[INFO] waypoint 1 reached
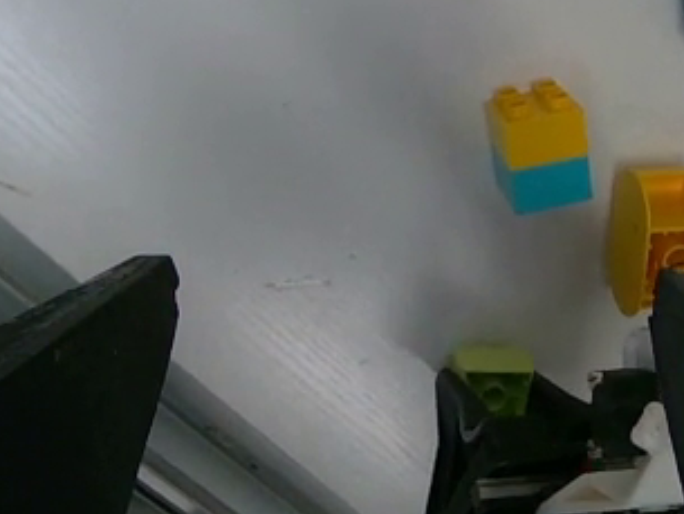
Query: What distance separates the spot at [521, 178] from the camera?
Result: 33.1 centimetres.
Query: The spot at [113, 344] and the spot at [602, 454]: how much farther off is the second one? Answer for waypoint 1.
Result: 14.0 centimetres.
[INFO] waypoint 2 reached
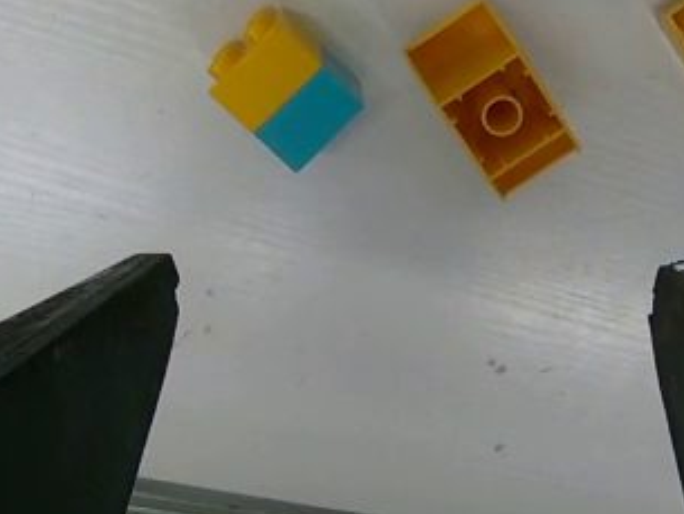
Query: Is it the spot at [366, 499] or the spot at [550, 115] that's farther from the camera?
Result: The spot at [366, 499].
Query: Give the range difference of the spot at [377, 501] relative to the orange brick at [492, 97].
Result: 11.9 centimetres.
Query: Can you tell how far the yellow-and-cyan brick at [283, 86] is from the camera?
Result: 27.7 centimetres.
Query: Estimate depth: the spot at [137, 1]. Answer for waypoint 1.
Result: 32.4 centimetres.
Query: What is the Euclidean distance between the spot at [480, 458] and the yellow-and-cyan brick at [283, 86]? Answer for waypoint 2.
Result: 19.1 centimetres.
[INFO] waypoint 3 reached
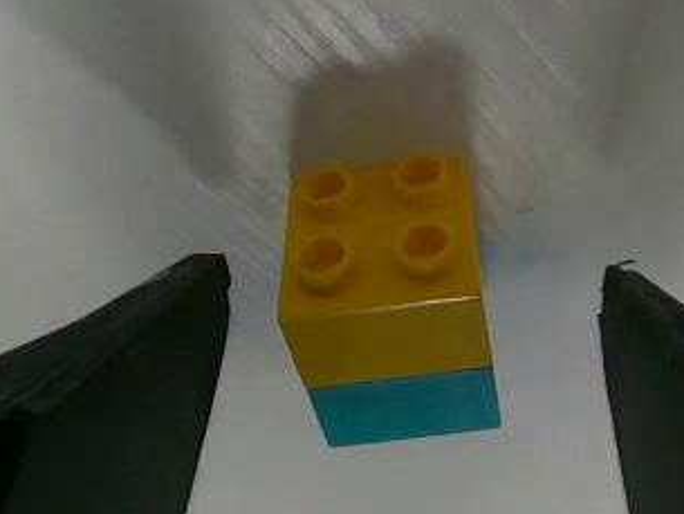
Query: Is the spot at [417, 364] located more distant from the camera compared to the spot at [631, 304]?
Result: Yes.
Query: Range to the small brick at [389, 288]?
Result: 13.7 centimetres.
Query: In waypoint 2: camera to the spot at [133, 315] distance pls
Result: 13.6 centimetres.
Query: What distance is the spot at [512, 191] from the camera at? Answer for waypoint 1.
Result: 33.4 centimetres.
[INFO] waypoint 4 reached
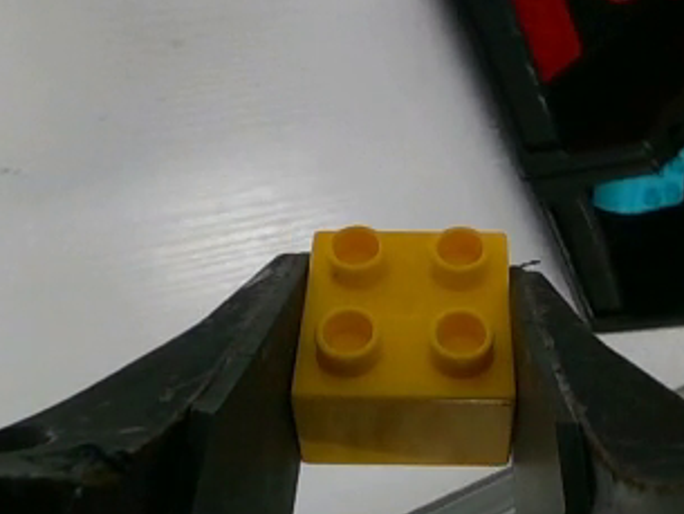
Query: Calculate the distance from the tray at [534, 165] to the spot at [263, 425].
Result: 33.0 centimetres.
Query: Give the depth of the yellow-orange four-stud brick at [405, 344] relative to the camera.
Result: 12.6 centimetres.
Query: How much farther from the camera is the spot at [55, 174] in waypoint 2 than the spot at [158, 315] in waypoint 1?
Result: 17.2 centimetres.
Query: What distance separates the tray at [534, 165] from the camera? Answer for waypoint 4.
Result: 41.6 centimetres.
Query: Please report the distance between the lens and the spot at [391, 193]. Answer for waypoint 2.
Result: 32.7 centimetres.
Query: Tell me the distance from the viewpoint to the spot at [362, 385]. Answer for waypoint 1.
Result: 40.6 centimetres.
